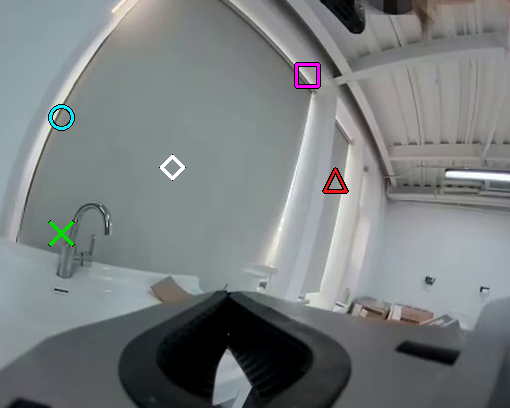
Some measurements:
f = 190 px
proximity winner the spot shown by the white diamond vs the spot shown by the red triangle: the spot shown by the white diamond
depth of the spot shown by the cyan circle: 48.2 centimetres
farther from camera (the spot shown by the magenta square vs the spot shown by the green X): the spot shown by the magenta square
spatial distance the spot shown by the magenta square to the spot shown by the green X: 219.2 centimetres
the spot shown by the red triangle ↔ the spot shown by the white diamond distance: 192.2 centimetres
